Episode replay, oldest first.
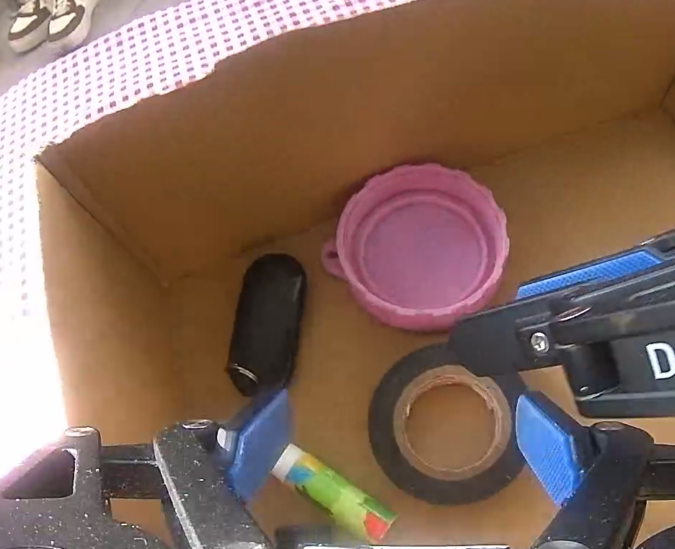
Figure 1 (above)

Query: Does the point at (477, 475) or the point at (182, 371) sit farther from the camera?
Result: The point at (182, 371).
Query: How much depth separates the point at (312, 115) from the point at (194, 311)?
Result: Around 4.8 cm.
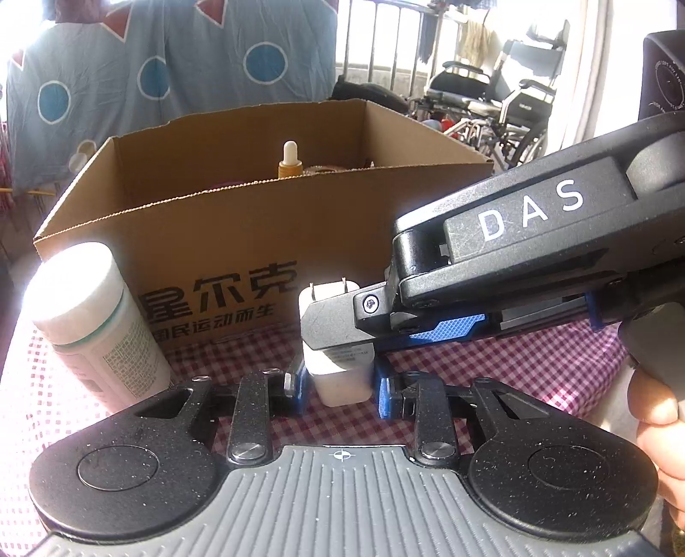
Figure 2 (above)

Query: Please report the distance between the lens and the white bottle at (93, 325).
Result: Around 9.1 cm.
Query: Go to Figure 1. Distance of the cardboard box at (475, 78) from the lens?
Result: Around 20.9 cm.
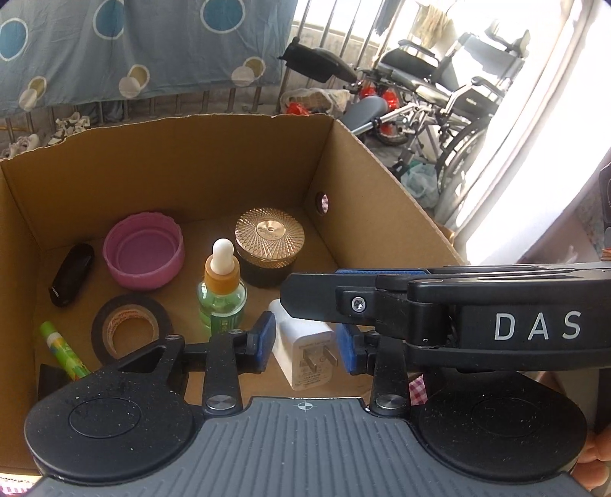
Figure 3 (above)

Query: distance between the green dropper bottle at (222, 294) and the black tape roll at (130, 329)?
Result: Around 8.6 cm.
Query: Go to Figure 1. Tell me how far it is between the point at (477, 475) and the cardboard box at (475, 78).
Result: Around 15.9 cm.
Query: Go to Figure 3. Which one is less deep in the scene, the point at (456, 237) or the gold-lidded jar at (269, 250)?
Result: The gold-lidded jar at (269, 250).
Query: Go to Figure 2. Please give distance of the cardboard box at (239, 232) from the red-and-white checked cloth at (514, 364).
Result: Around 20.1 cm.
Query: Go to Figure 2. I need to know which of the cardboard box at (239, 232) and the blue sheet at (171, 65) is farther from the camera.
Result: The blue sheet.
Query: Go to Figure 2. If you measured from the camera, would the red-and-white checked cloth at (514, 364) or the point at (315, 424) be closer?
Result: The point at (315, 424).
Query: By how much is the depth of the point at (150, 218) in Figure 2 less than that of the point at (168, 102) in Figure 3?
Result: 105.0 cm.
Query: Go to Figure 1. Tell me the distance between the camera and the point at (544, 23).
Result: Around 19.0 cm.
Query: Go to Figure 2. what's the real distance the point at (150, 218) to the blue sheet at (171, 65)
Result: Around 140.9 cm.
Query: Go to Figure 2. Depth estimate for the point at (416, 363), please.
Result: Around 20.4 cm.
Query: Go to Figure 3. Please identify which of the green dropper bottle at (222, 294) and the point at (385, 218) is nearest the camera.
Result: The green dropper bottle at (222, 294).
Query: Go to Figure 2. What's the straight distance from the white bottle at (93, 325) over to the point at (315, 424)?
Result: Around 12.5 cm.
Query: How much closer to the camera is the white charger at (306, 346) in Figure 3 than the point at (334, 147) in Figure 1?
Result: 10.4 cm.
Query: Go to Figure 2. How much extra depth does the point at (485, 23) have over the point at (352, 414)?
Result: Around 116.9 cm.
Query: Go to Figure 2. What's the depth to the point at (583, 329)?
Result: Around 23.3 cm.
